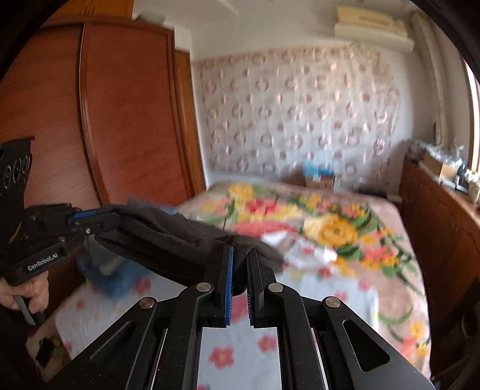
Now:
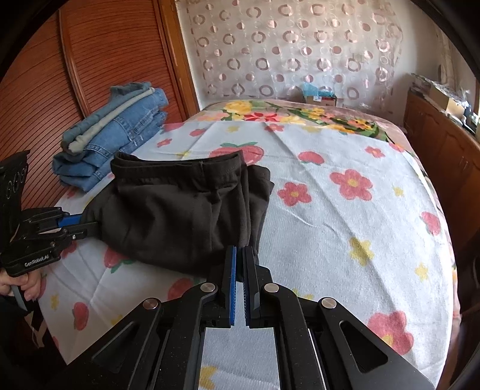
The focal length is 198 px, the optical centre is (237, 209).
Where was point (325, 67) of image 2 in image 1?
[326, 144]
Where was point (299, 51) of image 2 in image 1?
[302, 128]
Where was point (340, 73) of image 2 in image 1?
[339, 149]
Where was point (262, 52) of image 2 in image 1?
[267, 129]
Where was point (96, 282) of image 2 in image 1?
hidden
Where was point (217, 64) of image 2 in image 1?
[225, 137]
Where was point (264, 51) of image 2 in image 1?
[269, 127]
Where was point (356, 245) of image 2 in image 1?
hidden
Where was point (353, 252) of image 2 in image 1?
hidden
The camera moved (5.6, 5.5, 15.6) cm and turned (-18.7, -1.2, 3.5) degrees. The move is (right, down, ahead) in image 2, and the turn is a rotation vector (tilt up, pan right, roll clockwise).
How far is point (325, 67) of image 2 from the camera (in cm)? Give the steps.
Match in image 1: (326, 144)
Lens distortion: too large to triangulate
Depth by eye ~ 146.0 cm
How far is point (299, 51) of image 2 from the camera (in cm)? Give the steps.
Match in image 1: (302, 128)
Lens distortion: too large to triangulate
Depth by eye ~ 143.1 cm
